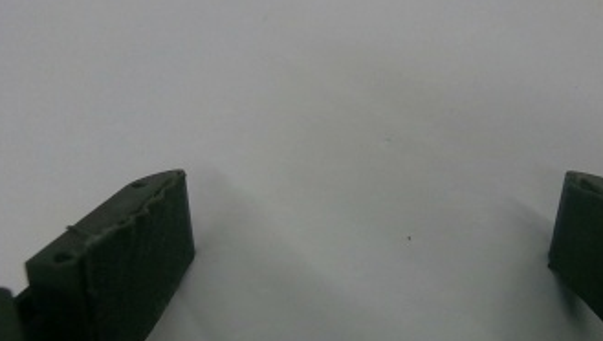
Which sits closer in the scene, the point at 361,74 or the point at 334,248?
the point at 334,248

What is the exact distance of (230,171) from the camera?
13.7 centimetres

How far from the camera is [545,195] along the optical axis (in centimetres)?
12.2

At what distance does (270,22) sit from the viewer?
0.159m

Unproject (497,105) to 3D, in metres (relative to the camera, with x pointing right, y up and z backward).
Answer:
(0.070, 0.023, -0.136)

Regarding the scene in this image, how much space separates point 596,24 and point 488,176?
83 mm

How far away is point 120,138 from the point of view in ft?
0.478

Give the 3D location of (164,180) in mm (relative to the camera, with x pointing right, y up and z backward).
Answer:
(-30, -2, -89)

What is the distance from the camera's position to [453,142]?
5.22 inches

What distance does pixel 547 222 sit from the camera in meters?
0.119

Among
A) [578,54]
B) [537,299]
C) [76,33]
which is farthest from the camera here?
[76,33]

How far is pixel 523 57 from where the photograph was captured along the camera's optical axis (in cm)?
14.3

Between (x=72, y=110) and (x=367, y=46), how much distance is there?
112 mm

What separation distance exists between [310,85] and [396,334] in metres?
0.088

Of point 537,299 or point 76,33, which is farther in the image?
point 76,33

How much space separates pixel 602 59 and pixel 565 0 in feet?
0.100

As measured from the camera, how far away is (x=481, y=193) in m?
0.125

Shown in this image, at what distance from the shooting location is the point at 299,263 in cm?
12.2

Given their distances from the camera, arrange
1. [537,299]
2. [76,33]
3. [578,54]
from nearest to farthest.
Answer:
[537,299], [578,54], [76,33]

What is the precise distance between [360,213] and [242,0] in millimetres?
102

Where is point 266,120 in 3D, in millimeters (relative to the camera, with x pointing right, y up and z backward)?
(-12, 18, -143)

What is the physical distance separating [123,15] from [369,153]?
118 millimetres
